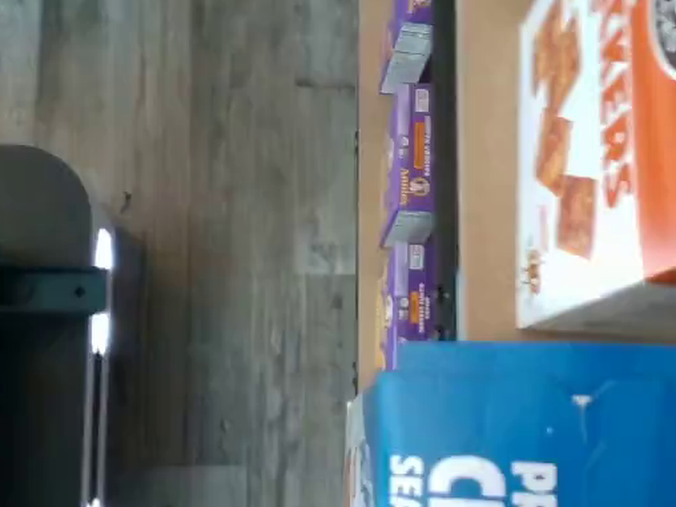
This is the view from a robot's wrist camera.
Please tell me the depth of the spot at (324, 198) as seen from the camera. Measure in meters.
~1.095 meters

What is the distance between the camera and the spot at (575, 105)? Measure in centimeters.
~27.4 centimeters

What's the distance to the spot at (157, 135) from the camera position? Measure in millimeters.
~1100 millimeters

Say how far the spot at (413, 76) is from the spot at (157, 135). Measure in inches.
~14.0 inches

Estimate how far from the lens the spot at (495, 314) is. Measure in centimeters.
~34.4 centimeters

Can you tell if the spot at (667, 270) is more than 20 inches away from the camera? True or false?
false

